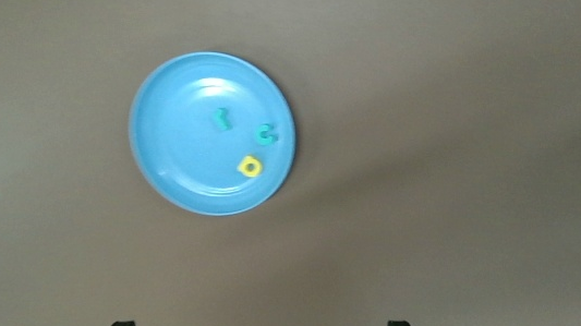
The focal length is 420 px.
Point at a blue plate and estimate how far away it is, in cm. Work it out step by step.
Position in the image: (213, 135)
Edges: (130, 134), (294, 134)
Apparent size = 294 - 130 = 164 px
Physical size ≈ 20.0 cm
Distance = focal length * physical size / apparent size = 420 * 20.0 / 164 = 51.2 cm
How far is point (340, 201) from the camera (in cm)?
53.7
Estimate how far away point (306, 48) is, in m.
0.487
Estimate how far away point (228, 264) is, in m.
0.576
